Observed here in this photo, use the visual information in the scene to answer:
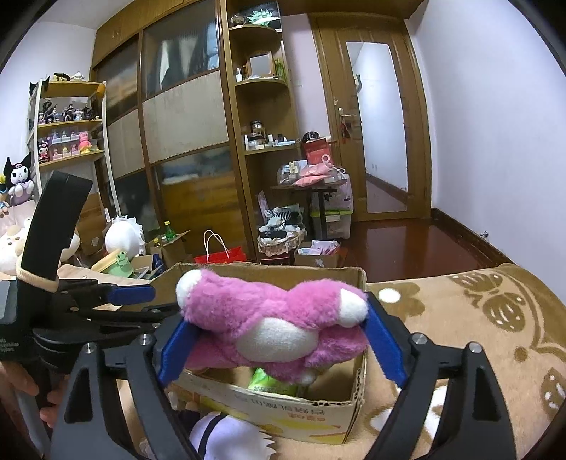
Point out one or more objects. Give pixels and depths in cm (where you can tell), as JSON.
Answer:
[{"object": "small table", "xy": [311, 188]}, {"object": "lace-trimmed basket", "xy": [281, 239]}, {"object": "wooden door", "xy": [379, 134], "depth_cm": 157.6}]

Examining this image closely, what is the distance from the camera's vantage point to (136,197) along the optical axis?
149.1 centimetres

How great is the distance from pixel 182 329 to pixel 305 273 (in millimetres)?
158

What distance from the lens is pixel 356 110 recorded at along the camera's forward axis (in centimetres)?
150.2

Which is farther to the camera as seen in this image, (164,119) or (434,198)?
(434,198)

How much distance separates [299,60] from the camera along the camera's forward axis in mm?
1388

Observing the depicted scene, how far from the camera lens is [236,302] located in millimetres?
94

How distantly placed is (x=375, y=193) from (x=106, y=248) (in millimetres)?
2032

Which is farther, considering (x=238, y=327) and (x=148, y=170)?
(x=148, y=170)

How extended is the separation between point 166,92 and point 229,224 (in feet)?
3.384

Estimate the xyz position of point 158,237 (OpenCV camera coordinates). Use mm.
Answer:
(-758, 17, 1190)

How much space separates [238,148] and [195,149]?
0.295 m

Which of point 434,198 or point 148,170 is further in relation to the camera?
point 434,198

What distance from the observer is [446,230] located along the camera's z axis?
1.478m

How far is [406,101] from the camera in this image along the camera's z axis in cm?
138.5

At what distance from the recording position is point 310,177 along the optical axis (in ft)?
3.400

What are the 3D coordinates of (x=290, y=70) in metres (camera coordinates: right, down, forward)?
(0.071, -1.356, 1.435)

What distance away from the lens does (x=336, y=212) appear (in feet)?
4.651
